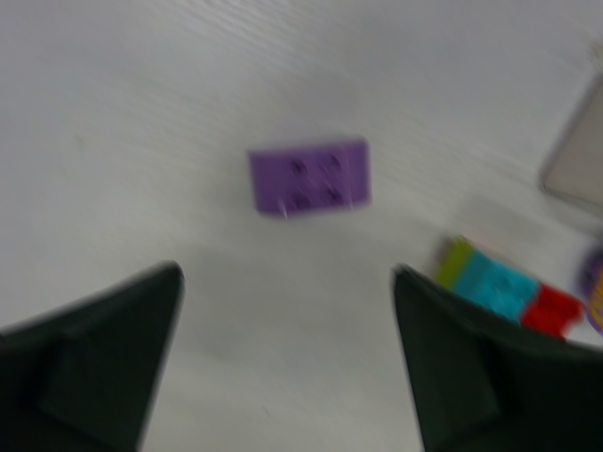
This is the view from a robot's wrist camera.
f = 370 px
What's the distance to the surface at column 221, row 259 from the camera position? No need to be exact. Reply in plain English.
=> It's roughly 23 centimetres from the lens.
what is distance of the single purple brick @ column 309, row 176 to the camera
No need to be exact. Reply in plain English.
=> Roughly 18 centimetres from the viewpoint.
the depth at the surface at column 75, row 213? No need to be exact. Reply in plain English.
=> Roughly 21 centimetres.
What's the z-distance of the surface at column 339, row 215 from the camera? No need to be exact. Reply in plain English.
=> It's roughly 23 centimetres from the lens.
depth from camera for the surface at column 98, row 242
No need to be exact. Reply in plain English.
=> I'd estimate 22 centimetres.
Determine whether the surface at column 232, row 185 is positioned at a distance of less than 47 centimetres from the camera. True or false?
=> True.
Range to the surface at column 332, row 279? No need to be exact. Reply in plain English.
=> It's about 24 centimetres away.
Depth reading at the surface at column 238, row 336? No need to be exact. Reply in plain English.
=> Its depth is about 25 centimetres.
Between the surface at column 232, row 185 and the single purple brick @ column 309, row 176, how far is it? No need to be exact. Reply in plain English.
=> Roughly 6 centimetres in a straight line.
